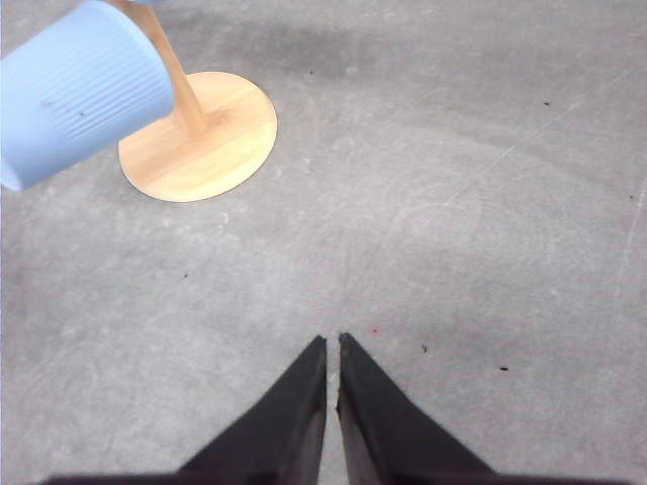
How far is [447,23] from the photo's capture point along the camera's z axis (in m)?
0.479

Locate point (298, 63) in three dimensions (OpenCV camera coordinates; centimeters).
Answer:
(-3.5, -18.4, 47.4)

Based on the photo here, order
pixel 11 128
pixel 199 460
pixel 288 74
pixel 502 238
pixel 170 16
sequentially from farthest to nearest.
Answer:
pixel 170 16
pixel 288 74
pixel 502 238
pixel 11 128
pixel 199 460

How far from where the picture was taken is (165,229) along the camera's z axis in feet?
1.289

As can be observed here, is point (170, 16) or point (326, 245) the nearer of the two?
point (326, 245)

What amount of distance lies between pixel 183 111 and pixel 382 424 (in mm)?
378

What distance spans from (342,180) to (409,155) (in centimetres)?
6.4

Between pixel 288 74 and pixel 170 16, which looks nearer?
pixel 288 74

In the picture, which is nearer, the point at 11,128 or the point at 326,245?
the point at 11,128

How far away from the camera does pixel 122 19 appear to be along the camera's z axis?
26.0 centimetres

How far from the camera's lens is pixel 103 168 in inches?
17.08

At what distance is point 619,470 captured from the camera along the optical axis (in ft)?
0.903

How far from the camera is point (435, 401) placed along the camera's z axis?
0.305 metres

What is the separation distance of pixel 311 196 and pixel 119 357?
0.640ft

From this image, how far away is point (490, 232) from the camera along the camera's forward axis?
1.178 ft

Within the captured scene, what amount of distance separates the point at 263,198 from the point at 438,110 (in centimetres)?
18.1

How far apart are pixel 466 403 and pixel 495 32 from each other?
36.5 cm

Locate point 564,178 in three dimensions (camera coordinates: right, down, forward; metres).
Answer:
(0.190, -0.051, 0.376)

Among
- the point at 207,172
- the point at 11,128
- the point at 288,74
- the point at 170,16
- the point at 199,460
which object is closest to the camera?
the point at 199,460

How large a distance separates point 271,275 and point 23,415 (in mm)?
203

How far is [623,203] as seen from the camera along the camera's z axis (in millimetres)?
359

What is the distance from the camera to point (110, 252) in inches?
15.27

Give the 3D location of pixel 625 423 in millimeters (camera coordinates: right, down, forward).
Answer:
(183, 114, 287)
